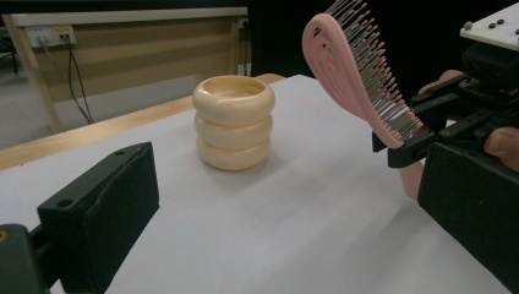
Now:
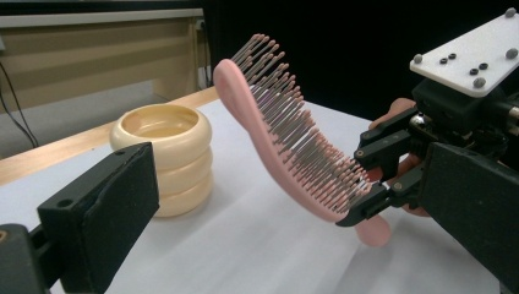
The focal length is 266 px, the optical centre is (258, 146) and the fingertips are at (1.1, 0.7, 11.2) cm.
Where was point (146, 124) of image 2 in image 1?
[218, 91]
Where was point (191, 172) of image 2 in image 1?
[254, 132]
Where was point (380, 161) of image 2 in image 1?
[429, 119]
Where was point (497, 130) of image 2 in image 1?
out of view
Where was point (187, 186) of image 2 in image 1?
[250, 145]
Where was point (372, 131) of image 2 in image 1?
[422, 95]
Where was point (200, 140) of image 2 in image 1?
[265, 105]
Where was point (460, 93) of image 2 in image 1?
[507, 50]
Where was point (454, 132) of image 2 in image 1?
[501, 90]
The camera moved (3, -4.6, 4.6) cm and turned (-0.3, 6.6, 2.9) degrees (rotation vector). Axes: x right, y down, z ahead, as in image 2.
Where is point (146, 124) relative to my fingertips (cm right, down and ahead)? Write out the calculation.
Match in image 1: (218, 91)
Lens distortion: small
Without the rotation = (218, 91) rotated by (0.3, -6.6, -2.9) degrees = (183, 91)
Parallax in x = 183 − 146 = 37 px
Pixels from centre = 183 − 258 = -75 px
Depth = (focal length × move right − pixels from centre × move ahead) ÷ parallax = (266 × 3 − (-75) × 4.6) ÷ 37 = (798 − (-345)) ÷ 37 = 1143 ÷ 37 = 30.9 cm
Right of the camera = (x − centre x) × depth ÷ focal length = (146 − 258) × 30.9 ÷ 266 = -13.0 cm
Down from the camera = (y − centre y) × depth ÷ focal length = (124 − 146) × 30.9 ÷ 266 = -2.6 cm
From the fingertips = (right, down, depth) − fingertips = (-13.0, -2.6, 30.9) − (1.1, 0.7, 11.2) = (-14.1, -3.3, 19.7) cm
Would closing now pinch that exact spot? no
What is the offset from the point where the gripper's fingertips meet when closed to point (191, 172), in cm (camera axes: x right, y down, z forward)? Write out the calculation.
Match in image 1: (254, 132)
Lens distortion: small
Without the rotation = (254, 132) rotated by (0.3, -6.6, -2.9) degrees = (222, 131)
Parallax in y = 131 − 172 = -41 px
Pixels from centre = 131 − 146 = -15 px
Depth = (focal length × move down − pixels from centre × move ahead) ÷ parallax = (266 × (-4.6) − (-15) × 4.6) ÷ (-41) = (-1223.6 − (-69)) ÷ (-41) = -1154.6 ÷ (-41) = 28.2 cm
Right of the camera = (x − centre x) × depth ÷ focal length = (191 − 258) × 28.2 ÷ 266 = -7.1 cm
Down from the camera = (y − centre y) × depth ÷ focal length = (172 − 146) × 28.2 ÷ 266 = 2.8 cm
From the fingertips = (right, down, depth) − fingertips = (-7.1, 2.8, 28.2) − (1.1, 0.7, 11.2) = (-8.2, 2.1, 17.0) cm
Would closing now pinch that exact spot? no
